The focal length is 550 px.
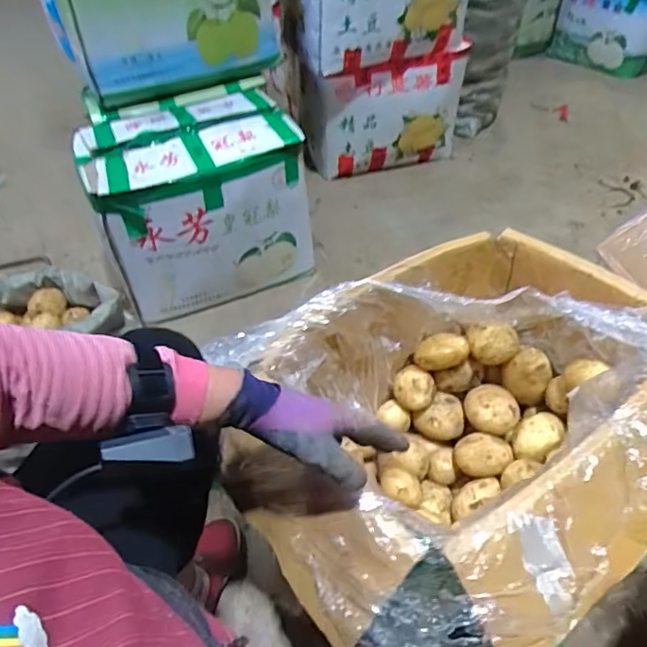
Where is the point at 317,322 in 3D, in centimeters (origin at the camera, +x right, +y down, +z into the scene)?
(-0.8, -0.1, 72.7)

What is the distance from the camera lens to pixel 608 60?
2.45m

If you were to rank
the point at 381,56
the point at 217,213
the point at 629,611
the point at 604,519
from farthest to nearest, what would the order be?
1. the point at 381,56
2. the point at 217,213
3. the point at 629,611
4. the point at 604,519

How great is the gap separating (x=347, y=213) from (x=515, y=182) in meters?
0.52

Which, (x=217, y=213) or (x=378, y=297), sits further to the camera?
(x=217, y=213)

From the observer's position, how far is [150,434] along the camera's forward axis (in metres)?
0.44

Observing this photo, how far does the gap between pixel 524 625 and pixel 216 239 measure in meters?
0.93

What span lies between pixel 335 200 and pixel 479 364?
92.0cm

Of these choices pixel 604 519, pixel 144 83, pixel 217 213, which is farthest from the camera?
pixel 144 83

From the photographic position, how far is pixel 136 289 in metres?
1.29

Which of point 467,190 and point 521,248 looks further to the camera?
point 467,190

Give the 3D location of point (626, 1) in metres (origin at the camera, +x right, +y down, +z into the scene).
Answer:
(1.269, -1.349, 2.334)

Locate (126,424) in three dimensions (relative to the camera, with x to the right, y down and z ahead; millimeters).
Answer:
(-157, 80, 436)

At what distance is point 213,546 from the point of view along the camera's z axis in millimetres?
884

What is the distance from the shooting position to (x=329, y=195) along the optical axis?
1.70 m

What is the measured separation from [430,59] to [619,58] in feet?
4.41

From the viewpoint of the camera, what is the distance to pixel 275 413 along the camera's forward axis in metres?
0.49

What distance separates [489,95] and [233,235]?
4.049 ft

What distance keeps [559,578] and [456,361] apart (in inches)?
16.21

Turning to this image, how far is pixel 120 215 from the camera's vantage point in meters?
1.12

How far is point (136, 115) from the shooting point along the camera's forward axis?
4.251 feet

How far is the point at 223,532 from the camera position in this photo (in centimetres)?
90.0
